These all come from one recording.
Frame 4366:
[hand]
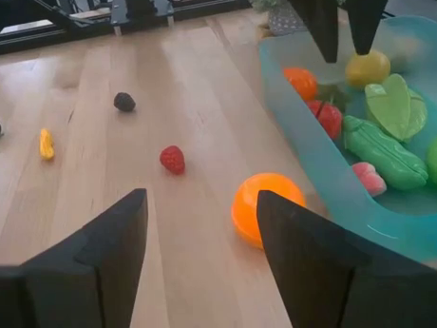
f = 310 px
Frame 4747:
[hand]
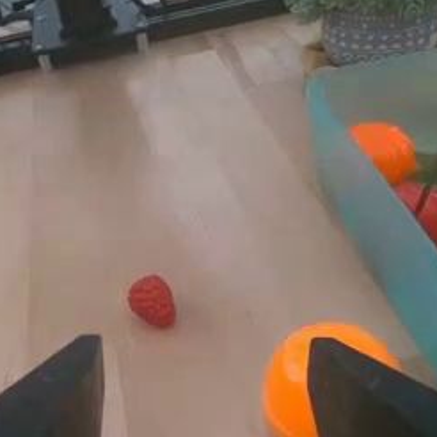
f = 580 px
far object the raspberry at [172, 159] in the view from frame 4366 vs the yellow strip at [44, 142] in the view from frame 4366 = the yellow strip
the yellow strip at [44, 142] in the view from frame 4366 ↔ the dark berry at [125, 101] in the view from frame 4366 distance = 11 cm
